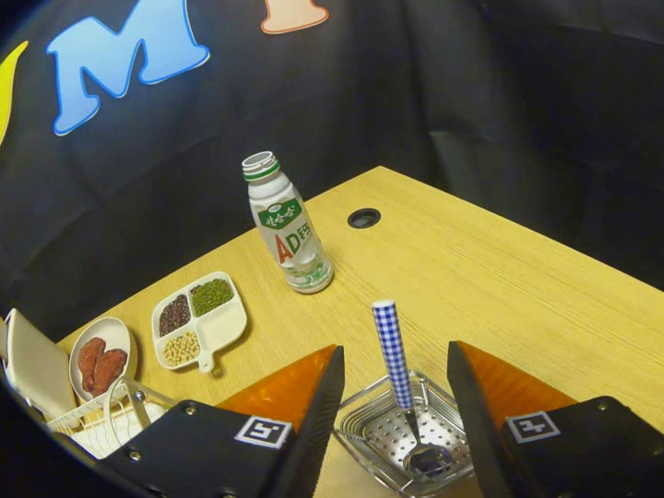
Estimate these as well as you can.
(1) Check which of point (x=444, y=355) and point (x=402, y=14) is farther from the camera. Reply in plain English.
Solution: Between point (x=402, y=14) and point (x=444, y=355), the one that lies farther from the camera is point (x=402, y=14).
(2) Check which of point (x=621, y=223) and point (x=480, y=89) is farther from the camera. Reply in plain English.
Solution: Between point (x=480, y=89) and point (x=621, y=223), the one that lies farther from the camera is point (x=480, y=89).
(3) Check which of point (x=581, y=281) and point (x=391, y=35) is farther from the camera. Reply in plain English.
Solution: Between point (x=391, y=35) and point (x=581, y=281), the one that lies farther from the camera is point (x=391, y=35).
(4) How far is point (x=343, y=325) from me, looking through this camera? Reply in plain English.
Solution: The distance from the camera to point (x=343, y=325) is 0.318 meters.
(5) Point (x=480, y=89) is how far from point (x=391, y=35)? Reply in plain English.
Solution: Taking depth into account, point (x=391, y=35) and point (x=480, y=89) are 0.301 meters apart.
